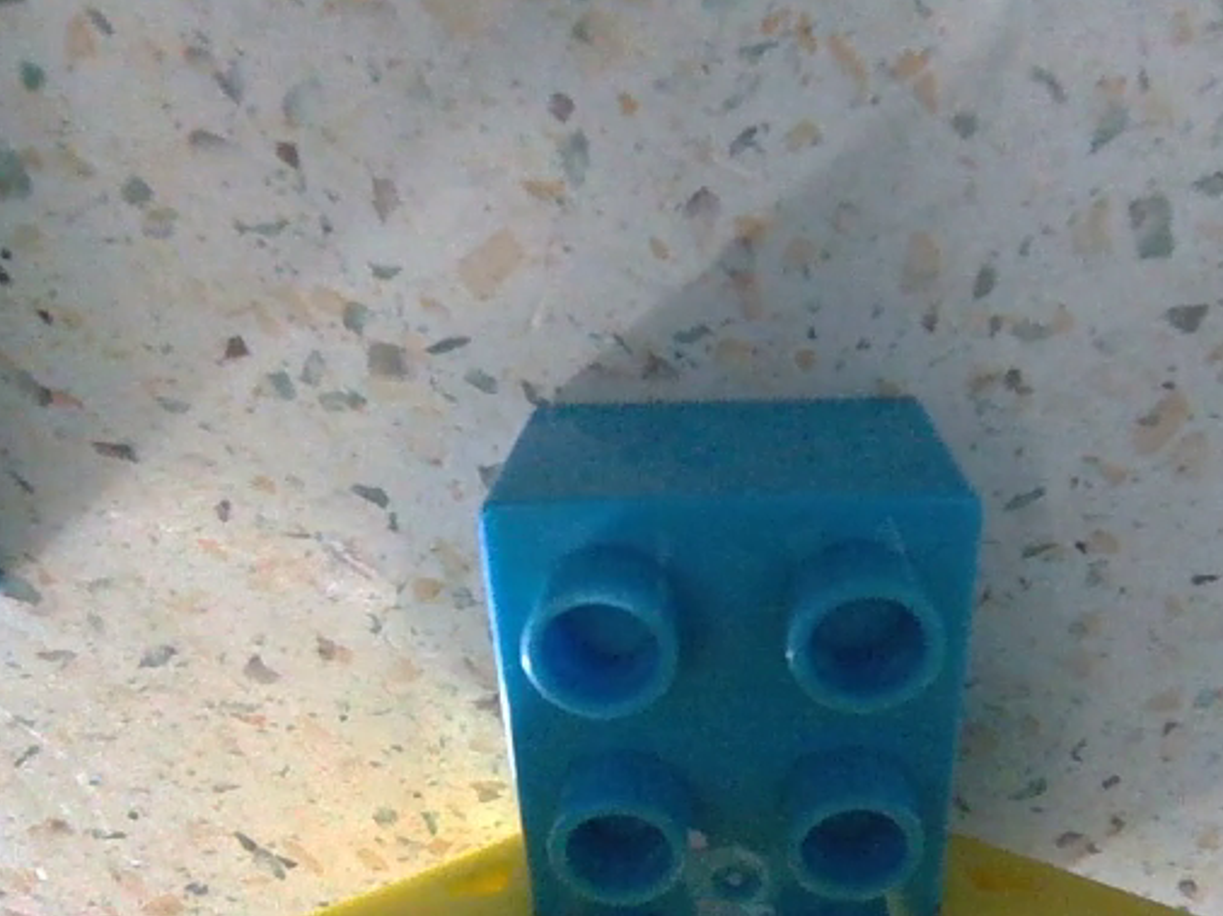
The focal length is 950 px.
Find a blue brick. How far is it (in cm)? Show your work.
Pixel: (733, 581)
Endpoints: (513, 749), (953, 749)
Span in pixels = 953 − 513 = 440 px
Actual span ≈ 3.1 cm
Distance = focal length × actual span ÷ span in pixels = 950 × 3.1 ÷ 440 = 6.7 cm
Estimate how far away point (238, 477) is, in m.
0.078
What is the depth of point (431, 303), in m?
0.072
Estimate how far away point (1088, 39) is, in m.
0.064
